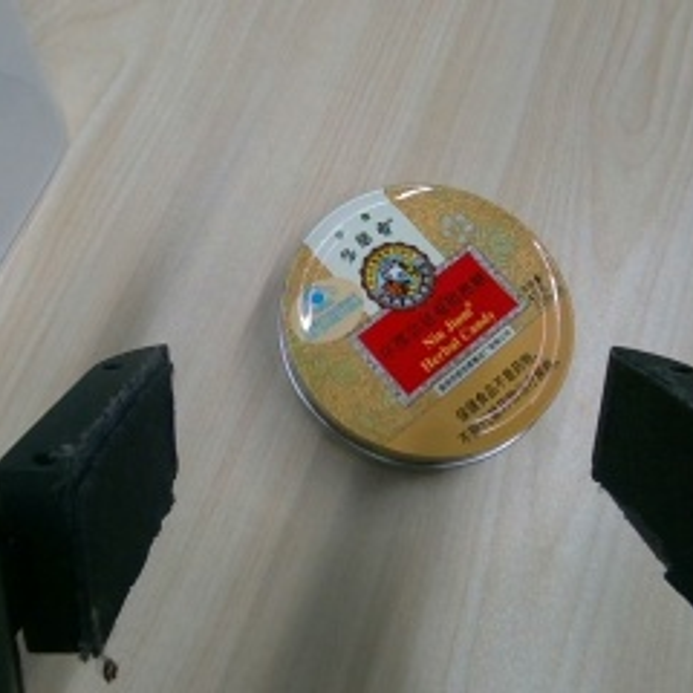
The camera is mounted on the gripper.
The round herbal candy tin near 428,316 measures 6.9 cm across.
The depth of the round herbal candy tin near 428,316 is 14.9 cm.
